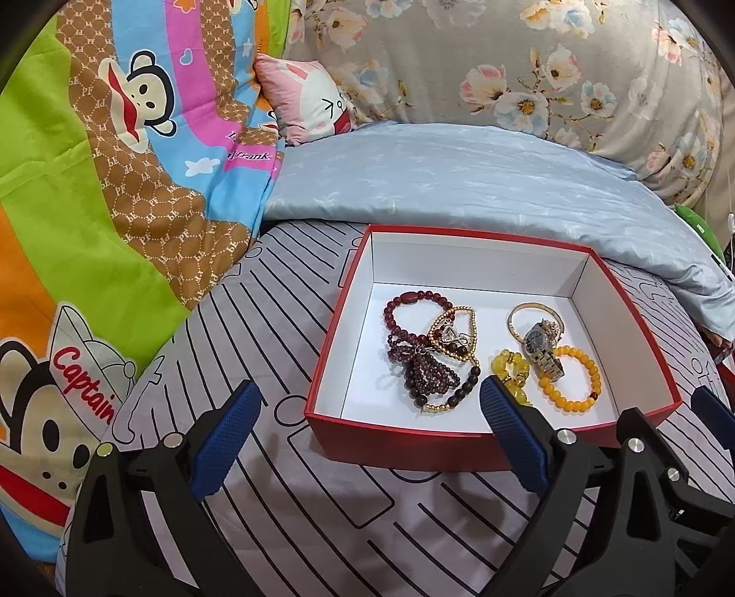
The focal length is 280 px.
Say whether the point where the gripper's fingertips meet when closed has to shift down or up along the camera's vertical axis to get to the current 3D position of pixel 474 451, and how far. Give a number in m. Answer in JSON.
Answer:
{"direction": "down", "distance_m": 0.038}

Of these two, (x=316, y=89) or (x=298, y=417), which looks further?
(x=316, y=89)

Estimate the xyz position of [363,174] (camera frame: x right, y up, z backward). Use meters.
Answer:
(-0.008, 0.215, -0.459)

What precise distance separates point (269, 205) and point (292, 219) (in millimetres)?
42

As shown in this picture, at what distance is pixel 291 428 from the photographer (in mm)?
170

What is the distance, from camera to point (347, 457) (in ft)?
0.467

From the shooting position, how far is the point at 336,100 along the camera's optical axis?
0.805m

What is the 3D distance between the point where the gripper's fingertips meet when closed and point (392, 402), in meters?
0.067

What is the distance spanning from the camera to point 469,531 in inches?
4.42

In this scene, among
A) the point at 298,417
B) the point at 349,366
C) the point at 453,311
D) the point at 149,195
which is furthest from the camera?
the point at 149,195

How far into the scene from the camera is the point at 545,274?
243 millimetres

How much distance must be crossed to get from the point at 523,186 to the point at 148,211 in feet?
1.980

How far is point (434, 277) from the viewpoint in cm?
26.9

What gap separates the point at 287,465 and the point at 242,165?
0.489m

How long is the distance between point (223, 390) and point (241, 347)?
0.143 ft

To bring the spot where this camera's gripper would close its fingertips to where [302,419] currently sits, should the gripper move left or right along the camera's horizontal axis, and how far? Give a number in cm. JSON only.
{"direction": "left", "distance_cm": 4.3}

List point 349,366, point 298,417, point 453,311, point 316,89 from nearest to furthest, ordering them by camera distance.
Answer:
point 298,417 < point 349,366 < point 453,311 < point 316,89

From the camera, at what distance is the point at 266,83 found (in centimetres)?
64.3

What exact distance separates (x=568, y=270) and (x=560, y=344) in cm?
8.1

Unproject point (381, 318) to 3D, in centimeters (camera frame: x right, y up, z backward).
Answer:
(1.2, -1.8, -24.7)

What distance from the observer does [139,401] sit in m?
0.173

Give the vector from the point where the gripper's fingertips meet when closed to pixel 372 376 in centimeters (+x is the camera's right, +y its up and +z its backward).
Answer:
(0.4, -2.3, -7.1)

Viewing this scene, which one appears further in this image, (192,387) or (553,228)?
(553,228)

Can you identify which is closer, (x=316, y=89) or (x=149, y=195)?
(x=149, y=195)

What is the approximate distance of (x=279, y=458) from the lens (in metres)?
0.153

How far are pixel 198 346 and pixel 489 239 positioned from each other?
0.926 feet

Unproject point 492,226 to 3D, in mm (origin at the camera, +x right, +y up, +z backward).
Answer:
(162, 93, -333)
